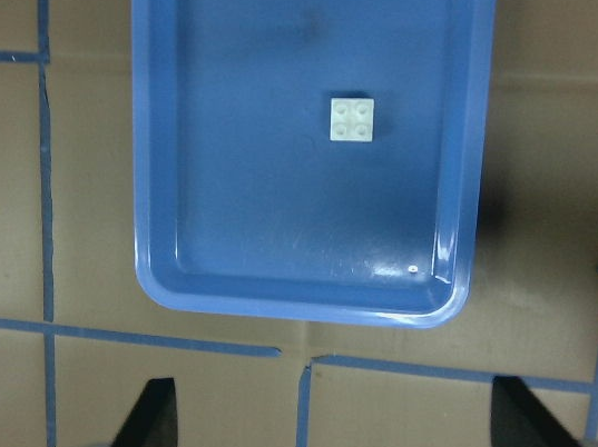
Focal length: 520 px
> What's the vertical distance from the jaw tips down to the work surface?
The drop is 27.0 centimeters.
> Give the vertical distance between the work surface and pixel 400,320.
It's 3.0 centimeters up.
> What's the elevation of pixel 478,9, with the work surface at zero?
It's 3.5 centimeters up.
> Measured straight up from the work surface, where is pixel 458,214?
Its height is 2.9 centimeters.
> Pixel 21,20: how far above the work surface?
Its height is 0.0 centimeters.
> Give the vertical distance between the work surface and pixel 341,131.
Its height is 2.2 centimeters.
